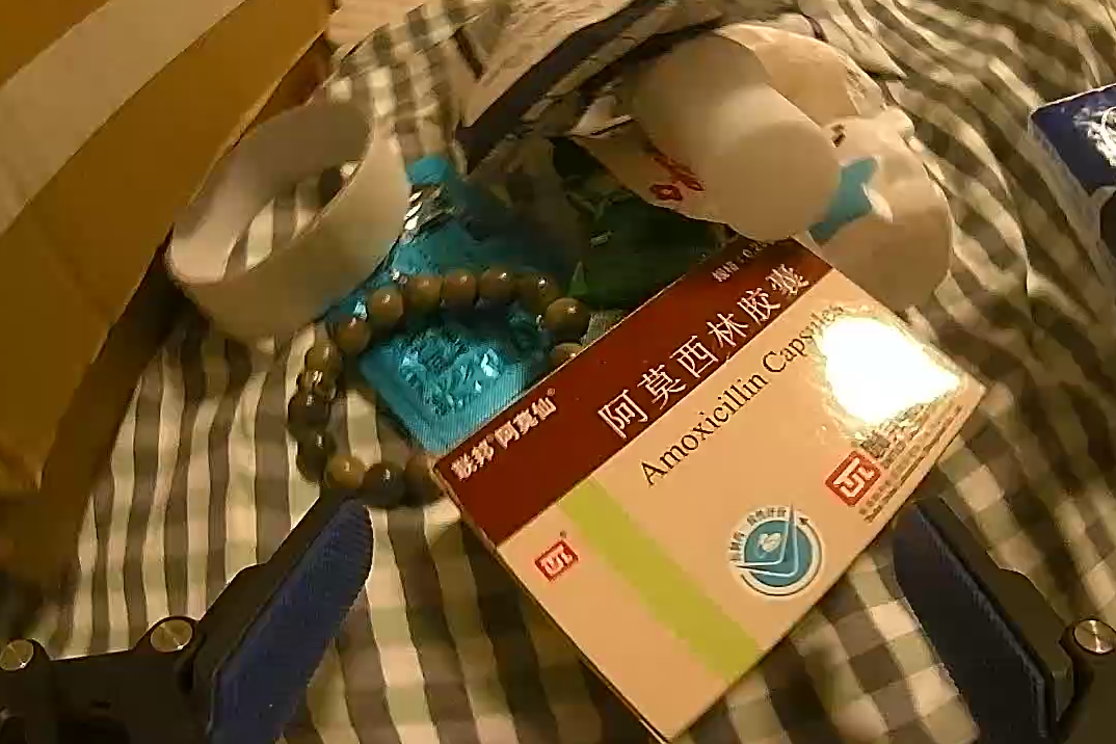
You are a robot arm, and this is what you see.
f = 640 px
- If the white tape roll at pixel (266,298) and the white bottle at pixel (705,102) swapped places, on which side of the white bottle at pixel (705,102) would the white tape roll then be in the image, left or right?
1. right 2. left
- 1
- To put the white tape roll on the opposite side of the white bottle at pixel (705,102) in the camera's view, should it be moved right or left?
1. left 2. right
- 2
